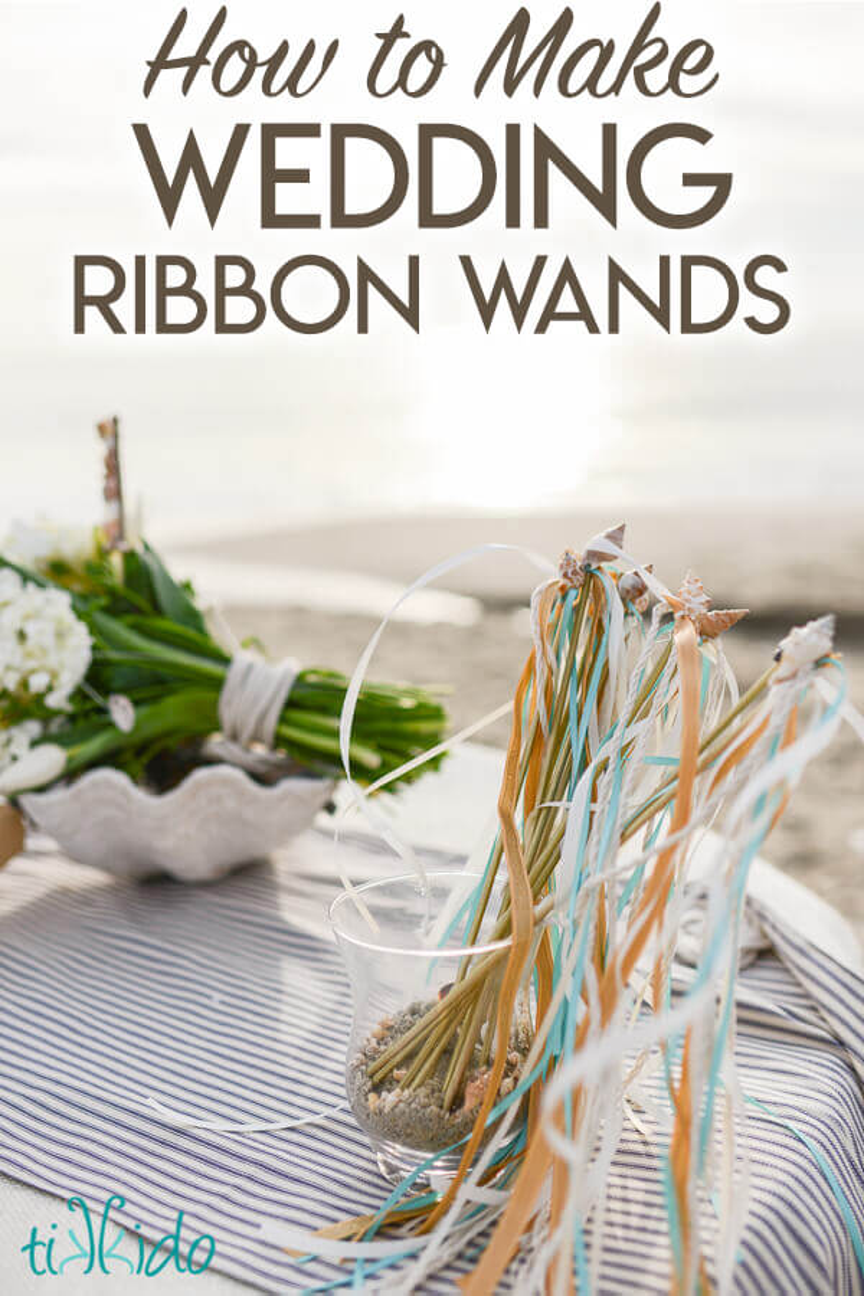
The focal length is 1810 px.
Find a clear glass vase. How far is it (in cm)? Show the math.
Pixel: (399, 995)
Edge pixels: (414, 874), (419, 1180)
Span in the image = √((419 - 414)² + (1180 - 874)²) = 306 px
True span ≈ 16.5 cm
Depth = focal length · true span / span in the image = 1810 · 16.5 / 306 = 97.6 cm
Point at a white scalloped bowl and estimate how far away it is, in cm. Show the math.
Pixel: (174, 820)
Edge pixels: (36, 825), (321, 808)
Span in the image = √((321 - 36)² + (825 - 808)²) = 286 px
True span ≈ 21.6 cm
Depth = focal length · true span / span in the image = 1810 · 21.6 / 286 = 136.7 cm
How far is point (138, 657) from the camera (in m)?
1.40
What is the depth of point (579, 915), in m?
0.93
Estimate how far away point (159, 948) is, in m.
1.31
